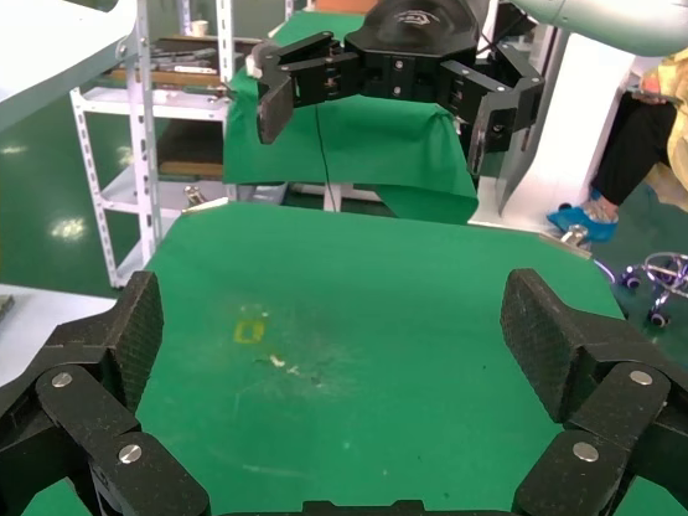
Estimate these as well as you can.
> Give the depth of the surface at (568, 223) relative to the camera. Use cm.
211.5 cm
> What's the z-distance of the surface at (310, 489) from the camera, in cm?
45.2 cm
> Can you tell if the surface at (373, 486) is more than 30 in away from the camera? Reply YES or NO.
NO
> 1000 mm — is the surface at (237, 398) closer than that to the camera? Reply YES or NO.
YES
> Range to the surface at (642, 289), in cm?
252.6 cm
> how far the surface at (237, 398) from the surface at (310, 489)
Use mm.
116 mm
